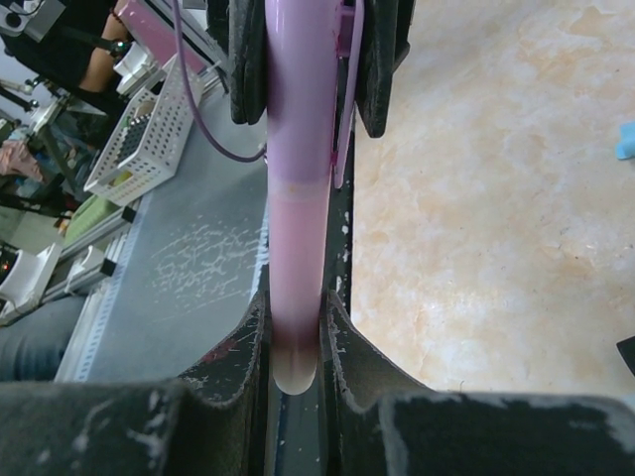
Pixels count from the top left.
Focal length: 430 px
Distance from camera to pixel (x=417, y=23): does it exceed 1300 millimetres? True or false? false
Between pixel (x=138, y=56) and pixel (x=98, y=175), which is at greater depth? pixel (x=138, y=56)
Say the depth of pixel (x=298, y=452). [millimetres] 339 millimetres
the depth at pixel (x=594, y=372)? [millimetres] 243 millimetres
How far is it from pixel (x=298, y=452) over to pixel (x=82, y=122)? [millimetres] 3746 millimetres
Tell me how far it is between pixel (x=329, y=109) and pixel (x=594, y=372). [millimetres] 243 millimetres
